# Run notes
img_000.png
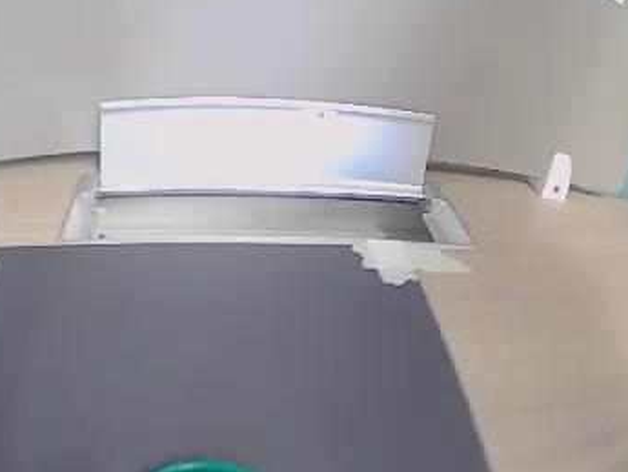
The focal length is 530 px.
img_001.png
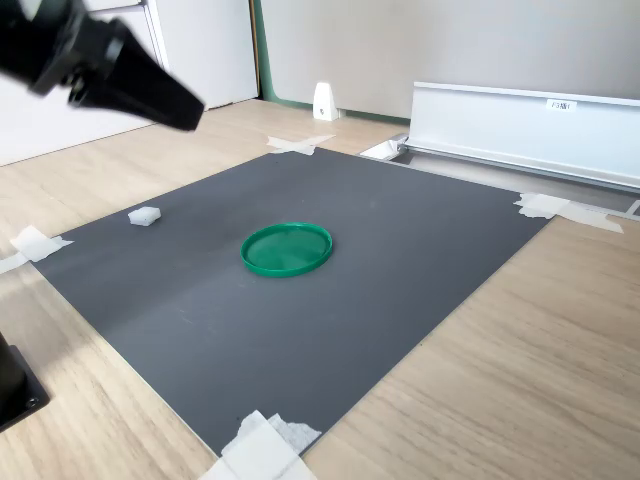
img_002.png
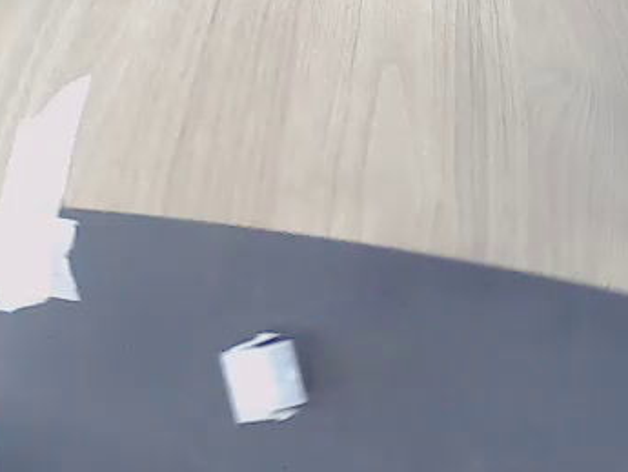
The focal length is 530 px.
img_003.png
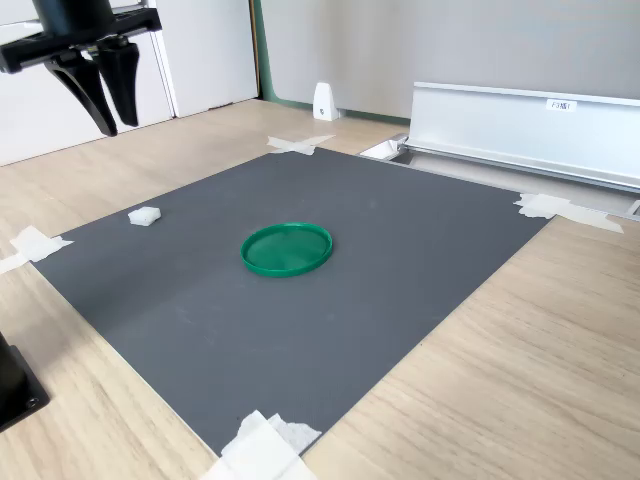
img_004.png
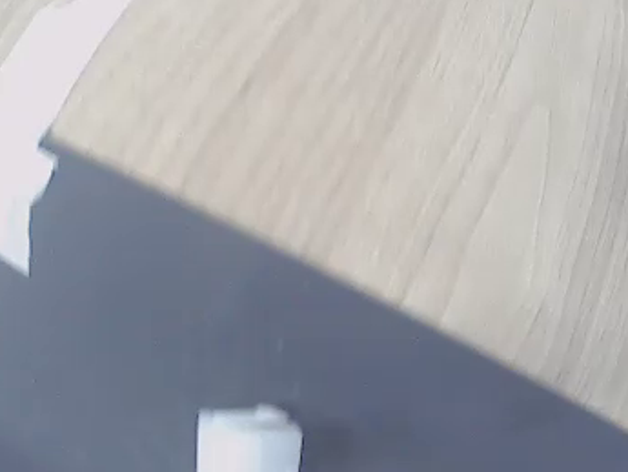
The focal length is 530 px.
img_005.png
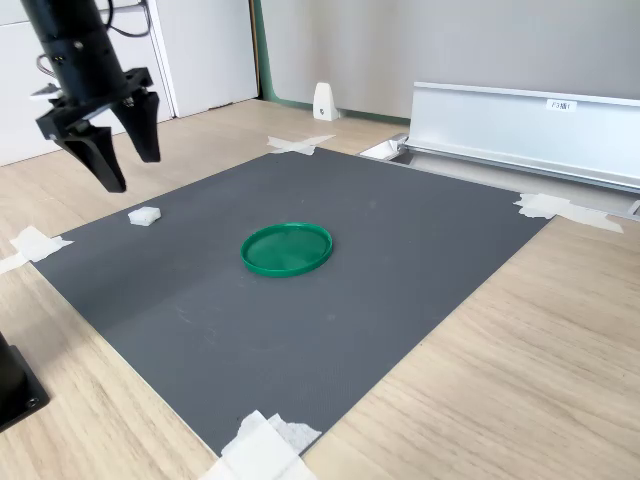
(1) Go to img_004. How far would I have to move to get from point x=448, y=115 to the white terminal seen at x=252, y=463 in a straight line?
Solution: 10.2 centimetres
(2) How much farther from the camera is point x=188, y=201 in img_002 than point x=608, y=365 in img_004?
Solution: 4.2 centimetres
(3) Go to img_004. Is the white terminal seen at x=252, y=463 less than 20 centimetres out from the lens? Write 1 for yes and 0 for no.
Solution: 1
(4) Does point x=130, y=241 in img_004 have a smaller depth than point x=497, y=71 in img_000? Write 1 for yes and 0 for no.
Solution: 1
